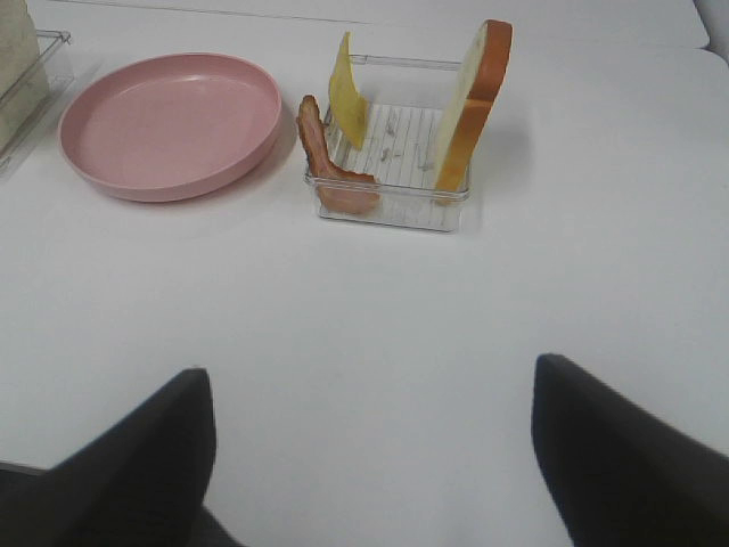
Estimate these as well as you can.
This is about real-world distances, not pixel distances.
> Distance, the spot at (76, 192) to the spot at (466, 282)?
0.352 m
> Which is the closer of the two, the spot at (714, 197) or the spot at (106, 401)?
the spot at (106, 401)
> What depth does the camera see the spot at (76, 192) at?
0.513 m
